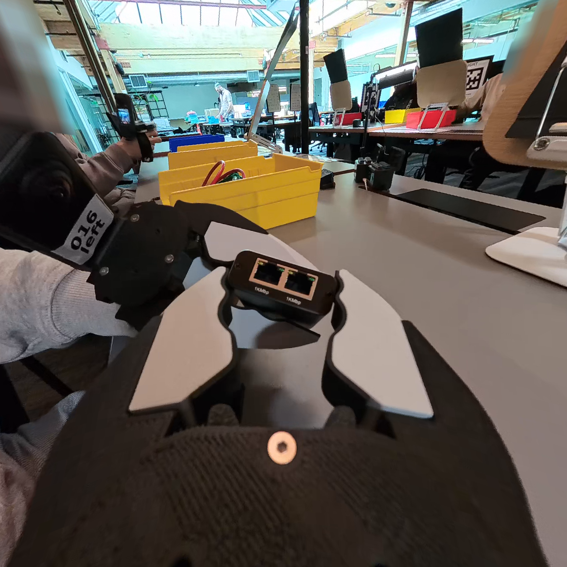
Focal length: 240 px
In this picture, how far from the camera is point (x=178, y=19)?
4.98 meters
Estimate the distance from the camera to point (x=179, y=519).
0.04 meters
Along the viewing direction, how far away is point (x=329, y=232)?
0.44 meters
What distance separates point (x=294, y=140) from the camera?
4.31 meters
Find the depth of point (x=387, y=84).
1.81 meters
Distance of point (x=110, y=388) from camera < 0.048 meters? Answer yes or no.
no
I'd like the distance from the camera to point (x=545, y=197).
1.51 meters
